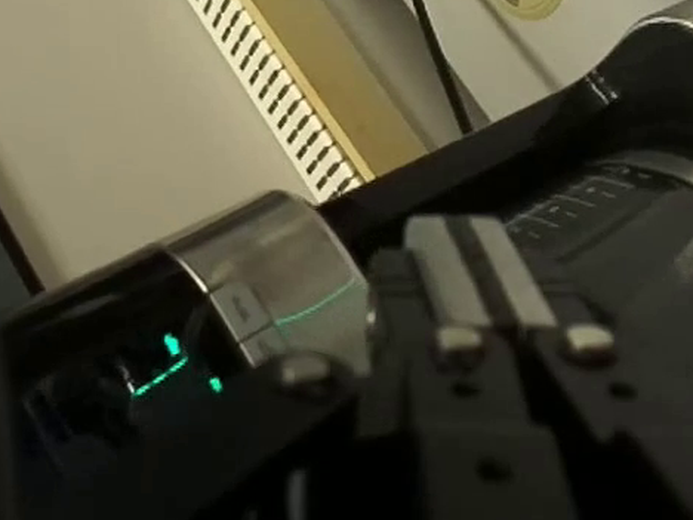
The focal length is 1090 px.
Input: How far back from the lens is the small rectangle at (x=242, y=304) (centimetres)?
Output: The depth is 29.6 centimetres.
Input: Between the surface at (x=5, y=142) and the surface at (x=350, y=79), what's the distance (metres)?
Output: Looks like 0.230 metres.
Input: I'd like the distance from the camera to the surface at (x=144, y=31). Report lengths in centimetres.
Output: Around 74.9 centimetres.
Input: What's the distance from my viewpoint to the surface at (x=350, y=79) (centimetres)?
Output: It's about 71.5 centimetres away.
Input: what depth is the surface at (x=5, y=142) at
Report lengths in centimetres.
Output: Looks like 68.8 centimetres.
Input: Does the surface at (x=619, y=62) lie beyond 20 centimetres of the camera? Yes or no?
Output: yes
